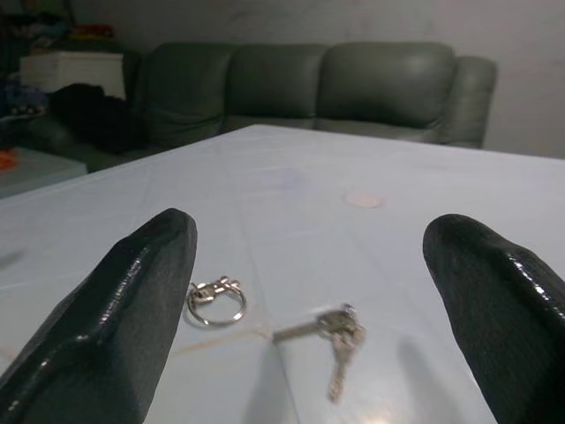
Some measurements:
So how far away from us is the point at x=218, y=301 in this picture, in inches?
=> about 10.4 in
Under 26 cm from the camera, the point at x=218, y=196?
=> no
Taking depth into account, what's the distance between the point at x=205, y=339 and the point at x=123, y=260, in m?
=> about 0.179 m
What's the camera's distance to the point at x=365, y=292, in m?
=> about 0.280 m
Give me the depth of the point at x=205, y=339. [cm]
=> about 23.0 cm
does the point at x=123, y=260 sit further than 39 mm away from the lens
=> yes
